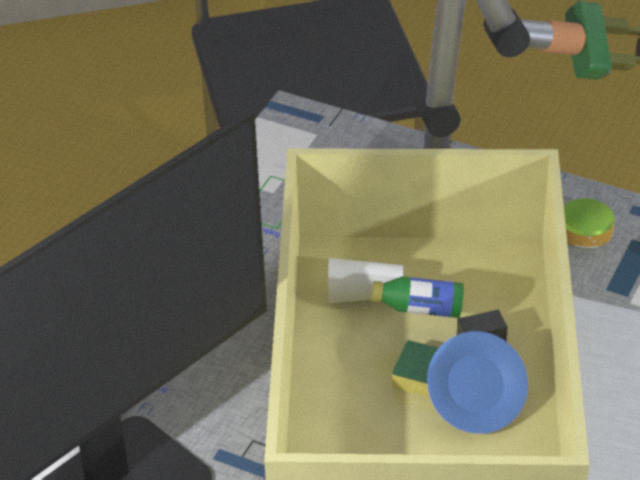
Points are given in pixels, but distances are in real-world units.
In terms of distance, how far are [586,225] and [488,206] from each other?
0.503ft

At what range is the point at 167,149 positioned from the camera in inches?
165.72

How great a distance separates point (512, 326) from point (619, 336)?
0.155 metres

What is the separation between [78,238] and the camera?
6.752 ft

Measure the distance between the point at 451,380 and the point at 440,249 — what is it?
31.5 centimetres

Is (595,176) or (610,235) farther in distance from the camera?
(595,176)

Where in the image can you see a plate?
(477, 382)

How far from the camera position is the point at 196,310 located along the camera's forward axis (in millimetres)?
2303

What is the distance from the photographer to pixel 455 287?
99.12 inches

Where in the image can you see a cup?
(357,278)

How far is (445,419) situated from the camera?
7.947 ft

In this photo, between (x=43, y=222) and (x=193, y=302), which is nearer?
(x=193, y=302)

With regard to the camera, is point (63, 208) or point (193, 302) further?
point (63, 208)

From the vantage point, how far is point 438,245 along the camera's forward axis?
271.3 centimetres

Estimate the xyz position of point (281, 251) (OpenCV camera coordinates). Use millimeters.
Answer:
(-54, 16, 2468)

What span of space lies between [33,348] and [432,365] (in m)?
0.603

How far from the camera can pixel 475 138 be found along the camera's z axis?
421.3cm

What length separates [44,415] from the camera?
2.175 m

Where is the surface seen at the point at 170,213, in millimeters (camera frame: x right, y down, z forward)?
(-183, -32, 2162)
